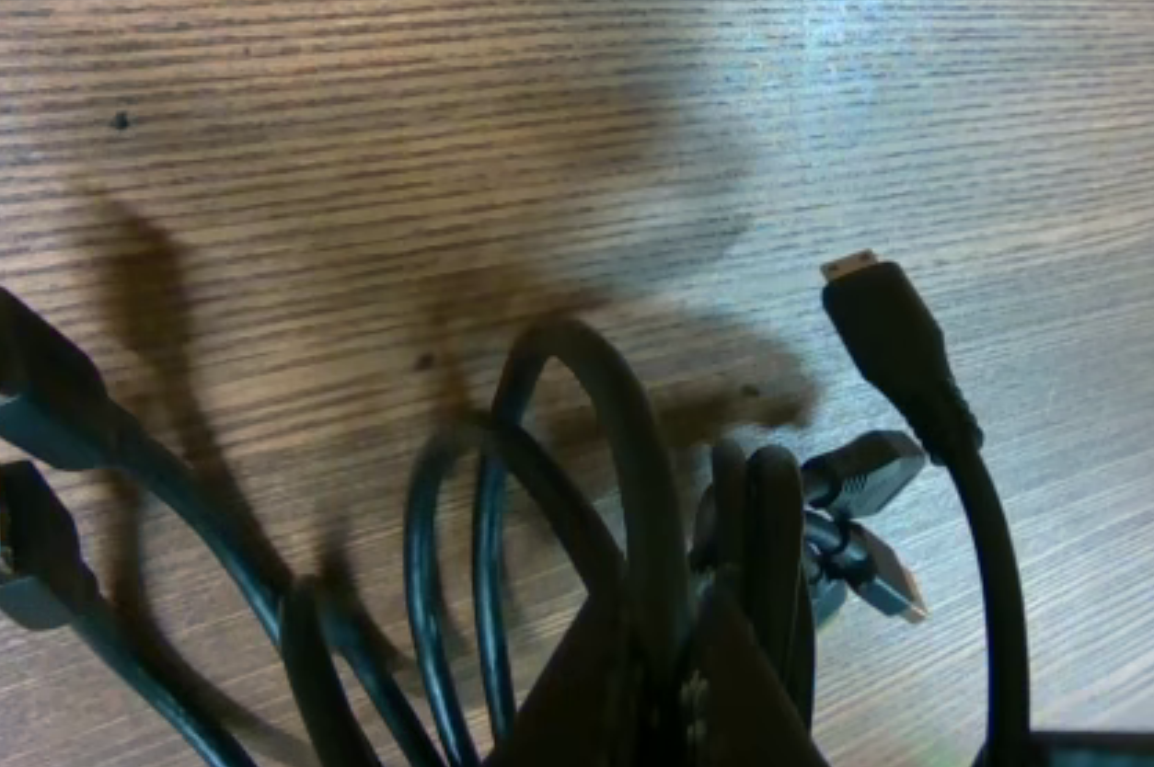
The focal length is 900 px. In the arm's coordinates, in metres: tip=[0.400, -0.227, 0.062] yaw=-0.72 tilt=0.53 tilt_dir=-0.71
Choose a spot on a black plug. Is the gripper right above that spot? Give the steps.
Black plug: pixel (34, 578)
Going straight down, the gripper lands at: (445, 336)
Error right in the image ≈ -0.062 m
Error up in the image ≈ -0.009 m
Image right, in the arm's axes = (cos(yaw), sin(yaw)) = (cos(-0.72), sin(-0.72)) = (0.752, -0.659)
Image up, in the arm's axes = (-sin(yaw), cos(yaw)) = (0.659, 0.752)
Move = error right * image right + error up * image up = -0.062 * (0.752, -0.659) + (-0.009) * (0.659, 0.752) = (-0.053, 0.034) m
Target = tip + move = (0.400, -0.227) + (-0.053, 0.034) = (0.347, -0.193) m
Distance to move = sqrt((-0.053)^2 + 0.034^2) = 0.063 m
Lined up (within 0.02 m)? 0.063 >= 0.02, so no
